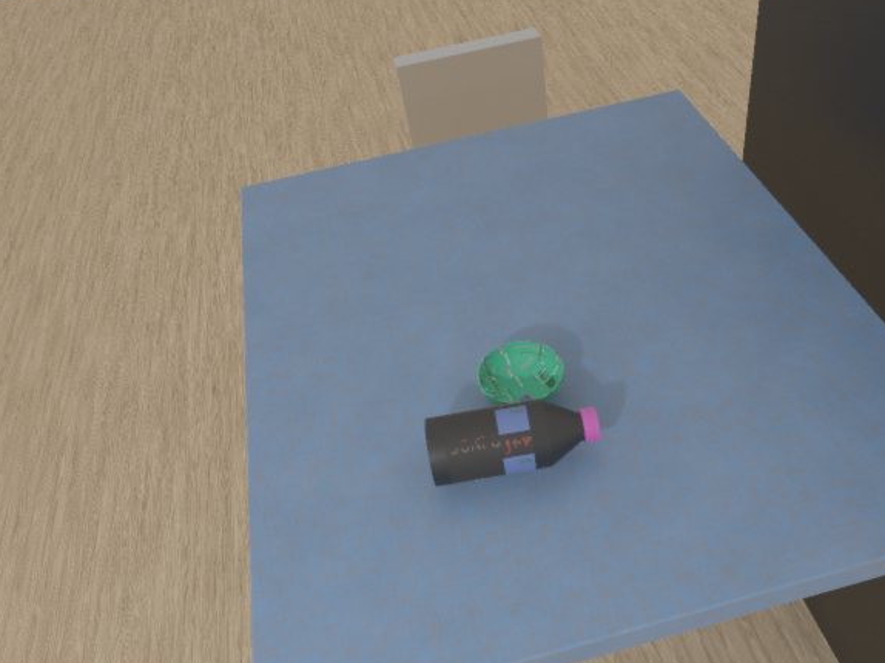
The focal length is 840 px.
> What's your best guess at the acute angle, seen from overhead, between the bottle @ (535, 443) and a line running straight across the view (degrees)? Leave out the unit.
5
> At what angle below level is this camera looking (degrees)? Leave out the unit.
42
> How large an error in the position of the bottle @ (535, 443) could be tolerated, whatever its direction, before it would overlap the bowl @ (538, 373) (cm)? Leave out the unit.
0.7
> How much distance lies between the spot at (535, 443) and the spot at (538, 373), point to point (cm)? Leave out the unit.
13.0
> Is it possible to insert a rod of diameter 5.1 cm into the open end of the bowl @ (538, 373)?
Yes
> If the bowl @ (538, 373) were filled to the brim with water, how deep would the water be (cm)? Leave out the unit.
3.0
